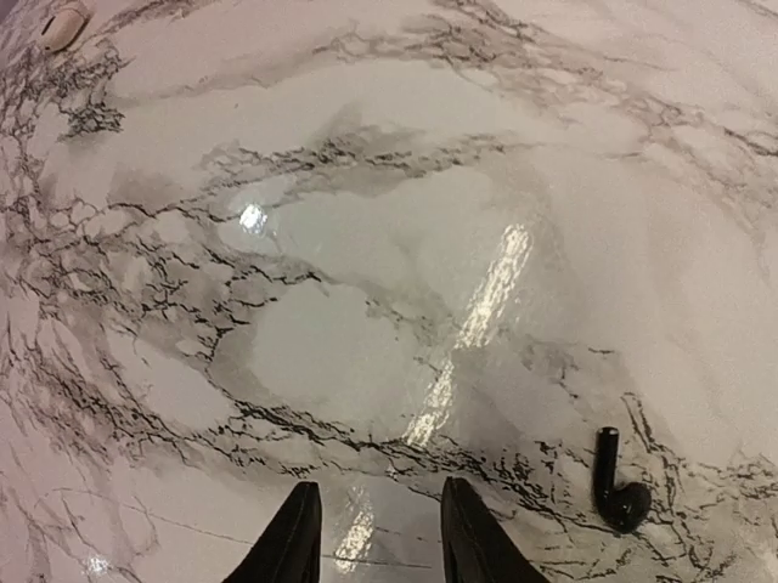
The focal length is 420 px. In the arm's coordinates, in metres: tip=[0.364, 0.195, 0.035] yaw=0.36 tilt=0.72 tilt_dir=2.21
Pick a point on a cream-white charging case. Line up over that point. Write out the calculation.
Cream-white charging case: at (61, 24)
Where the gripper would land: (401, 478)
Error right in the image ~ -0.257 m
Error up in the image ~ 0.286 m
Image right, in the arm's axes = (cos(yaw), sin(yaw)) = (cos(0.36), sin(0.36)) = (0.936, 0.352)
Image up, in the arm's axes = (-sin(yaw), cos(yaw)) = (-0.352, 0.936)
Move = error right * image right + error up * image up = -0.257 * (0.936, 0.352) + 0.286 * (-0.352, 0.936) = (-0.341, 0.177) m
New position = tip + move = (0.364, 0.195) + (-0.341, 0.177) = (0.023, 0.372) m
Length of the move = sqrt((-0.341)**2 + 0.177**2) = 0.384 m
Lined up to begin with (within 0.02 m)? 0.384 >= 0.02, so no
